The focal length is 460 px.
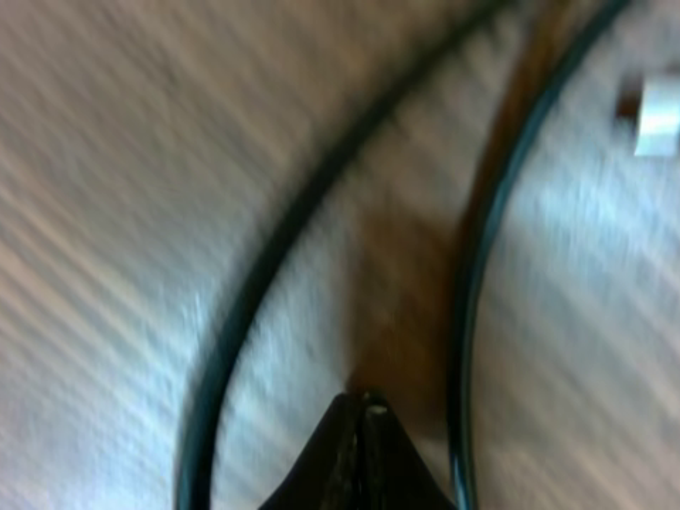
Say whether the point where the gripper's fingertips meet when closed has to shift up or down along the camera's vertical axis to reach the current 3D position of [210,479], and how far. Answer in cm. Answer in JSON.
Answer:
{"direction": "down", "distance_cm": 1.9}

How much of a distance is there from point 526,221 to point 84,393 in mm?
102

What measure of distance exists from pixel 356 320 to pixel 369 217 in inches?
0.83

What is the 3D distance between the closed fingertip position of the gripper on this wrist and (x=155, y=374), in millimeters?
46

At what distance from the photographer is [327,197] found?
84mm

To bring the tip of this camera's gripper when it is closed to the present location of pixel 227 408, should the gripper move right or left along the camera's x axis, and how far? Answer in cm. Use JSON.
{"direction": "left", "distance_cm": 2.9}

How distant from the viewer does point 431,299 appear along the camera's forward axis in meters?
0.087

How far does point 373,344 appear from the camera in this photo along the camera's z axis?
0.301 ft

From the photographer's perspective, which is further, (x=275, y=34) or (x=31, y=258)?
(x=31, y=258)

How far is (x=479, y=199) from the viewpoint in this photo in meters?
0.080

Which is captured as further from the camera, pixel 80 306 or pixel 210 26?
pixel 80 306

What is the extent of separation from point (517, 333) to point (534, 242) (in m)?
0.018

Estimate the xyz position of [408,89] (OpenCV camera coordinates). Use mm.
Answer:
(12, -27, 76)

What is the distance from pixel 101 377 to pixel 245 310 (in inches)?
1.55

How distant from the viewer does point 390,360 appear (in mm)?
92

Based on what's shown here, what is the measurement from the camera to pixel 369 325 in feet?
0.297

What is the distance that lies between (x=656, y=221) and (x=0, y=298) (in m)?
0.131

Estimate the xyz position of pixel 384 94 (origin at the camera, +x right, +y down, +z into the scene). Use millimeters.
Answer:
(8, -27, 77)

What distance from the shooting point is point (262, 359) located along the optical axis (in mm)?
97

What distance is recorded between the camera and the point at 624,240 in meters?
0.078

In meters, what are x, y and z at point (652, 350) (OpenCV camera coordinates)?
(0.059, 0.018, 0.083)

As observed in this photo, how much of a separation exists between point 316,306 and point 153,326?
0.117 ft

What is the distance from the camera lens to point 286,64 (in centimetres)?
7.8

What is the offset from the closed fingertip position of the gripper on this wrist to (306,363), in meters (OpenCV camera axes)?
(-0.011, -0.011, 0.001)
